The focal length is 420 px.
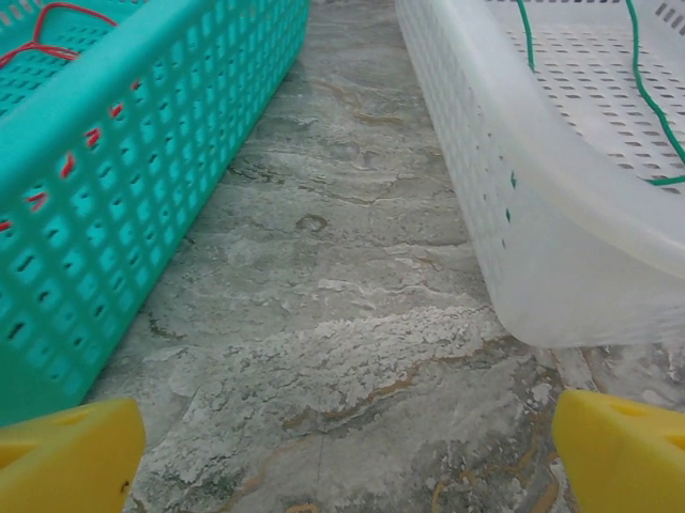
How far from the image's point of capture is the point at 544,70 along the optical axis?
0.281 meters

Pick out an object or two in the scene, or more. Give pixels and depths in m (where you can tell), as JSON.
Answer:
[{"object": "teal basket", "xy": [128, 139], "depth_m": 0.117}, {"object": "green cable", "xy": [528, 35]}]

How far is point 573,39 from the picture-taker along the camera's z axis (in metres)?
0.314

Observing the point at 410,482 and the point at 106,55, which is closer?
the point at 106,55

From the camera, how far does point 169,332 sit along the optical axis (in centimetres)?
16.5

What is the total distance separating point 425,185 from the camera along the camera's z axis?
0.217 m

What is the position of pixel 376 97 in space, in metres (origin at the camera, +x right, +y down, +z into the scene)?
(0.020, -0.101, 0.265)

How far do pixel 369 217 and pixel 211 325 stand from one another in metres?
0.088

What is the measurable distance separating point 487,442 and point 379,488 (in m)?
0.040

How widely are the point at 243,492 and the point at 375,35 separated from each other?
1.017 feet

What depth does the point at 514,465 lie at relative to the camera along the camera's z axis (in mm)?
138

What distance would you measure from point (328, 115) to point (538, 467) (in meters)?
0.208

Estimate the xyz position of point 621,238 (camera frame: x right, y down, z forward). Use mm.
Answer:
(42, -3, 63)

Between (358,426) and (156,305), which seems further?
(156,305)

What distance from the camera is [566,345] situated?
150 mm

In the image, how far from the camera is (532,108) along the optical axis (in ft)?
0.251

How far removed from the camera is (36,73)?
271 millimetres

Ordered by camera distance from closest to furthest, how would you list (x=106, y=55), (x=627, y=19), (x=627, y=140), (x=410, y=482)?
(x=106, y=55) < (x=410, y=482) < (x=627, y=140) < (x=627, y=19)
